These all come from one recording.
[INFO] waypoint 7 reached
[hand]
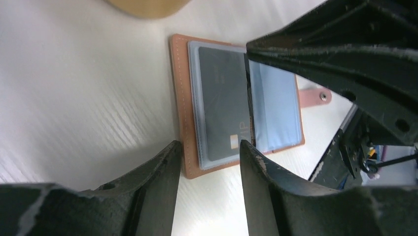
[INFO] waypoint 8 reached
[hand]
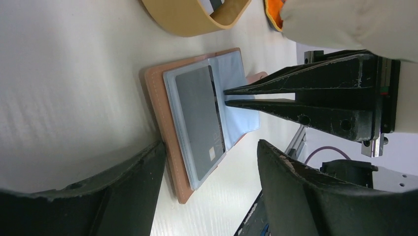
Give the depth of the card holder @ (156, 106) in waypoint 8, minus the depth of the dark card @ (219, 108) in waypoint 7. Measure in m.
-0.03
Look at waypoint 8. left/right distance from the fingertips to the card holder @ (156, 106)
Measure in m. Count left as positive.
0.03
